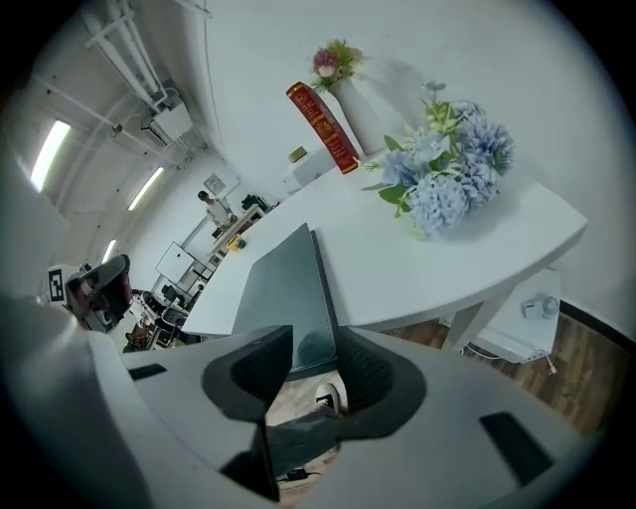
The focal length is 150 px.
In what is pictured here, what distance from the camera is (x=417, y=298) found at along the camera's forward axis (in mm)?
95

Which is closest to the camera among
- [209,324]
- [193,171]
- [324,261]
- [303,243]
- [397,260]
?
[397,260]

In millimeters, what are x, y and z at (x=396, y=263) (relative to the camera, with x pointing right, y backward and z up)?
(73, -127, -12)

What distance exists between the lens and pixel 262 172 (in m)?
2.146

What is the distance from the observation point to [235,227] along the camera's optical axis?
2.043 metres

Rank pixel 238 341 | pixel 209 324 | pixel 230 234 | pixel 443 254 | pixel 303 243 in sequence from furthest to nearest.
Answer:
pixel 230 234, pixel 209 324, pixel 303 243, pixel 443 254, pixel 238 341

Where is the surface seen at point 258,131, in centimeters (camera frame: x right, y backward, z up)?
(-53.9, -116.8, 113.8)

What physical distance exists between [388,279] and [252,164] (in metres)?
2.717

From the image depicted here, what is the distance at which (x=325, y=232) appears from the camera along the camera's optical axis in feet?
0.810

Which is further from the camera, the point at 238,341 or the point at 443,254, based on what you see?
the point at 443,254

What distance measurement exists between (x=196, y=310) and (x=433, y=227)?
2.185ft

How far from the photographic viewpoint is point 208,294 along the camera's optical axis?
463 mm

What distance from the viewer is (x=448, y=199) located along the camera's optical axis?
0.077 metres

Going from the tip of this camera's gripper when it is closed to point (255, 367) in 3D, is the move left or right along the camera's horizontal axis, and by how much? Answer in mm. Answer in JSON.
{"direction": "left", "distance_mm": 25}

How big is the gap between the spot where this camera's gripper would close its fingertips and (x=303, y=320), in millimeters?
23

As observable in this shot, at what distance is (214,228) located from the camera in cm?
421.4

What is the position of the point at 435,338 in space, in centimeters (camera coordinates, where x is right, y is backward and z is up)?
(59.5, -56.5, -43.4)

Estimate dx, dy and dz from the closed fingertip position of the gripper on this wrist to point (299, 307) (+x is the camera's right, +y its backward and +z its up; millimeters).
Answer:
(-8, -31, -1)

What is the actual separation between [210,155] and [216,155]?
0.186 m

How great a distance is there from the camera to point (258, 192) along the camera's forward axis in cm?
369.1

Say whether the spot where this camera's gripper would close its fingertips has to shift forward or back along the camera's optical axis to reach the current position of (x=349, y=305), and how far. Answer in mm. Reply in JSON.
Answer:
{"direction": "forward", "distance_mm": 22}

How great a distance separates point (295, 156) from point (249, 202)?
13.473ft

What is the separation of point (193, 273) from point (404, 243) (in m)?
5.642

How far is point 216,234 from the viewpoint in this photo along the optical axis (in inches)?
162.39

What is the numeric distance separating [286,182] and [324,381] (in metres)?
1.277

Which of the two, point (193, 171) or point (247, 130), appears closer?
point (247, 130)

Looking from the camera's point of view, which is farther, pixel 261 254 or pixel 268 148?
pixel 268 148
